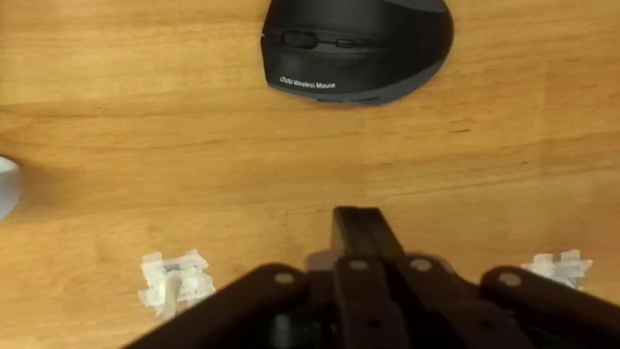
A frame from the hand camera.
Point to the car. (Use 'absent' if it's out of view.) absent
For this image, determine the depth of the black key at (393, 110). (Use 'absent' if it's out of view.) absent
Any wooden tabletop in view? (Y/N) Y
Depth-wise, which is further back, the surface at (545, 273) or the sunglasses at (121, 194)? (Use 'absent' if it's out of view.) absent
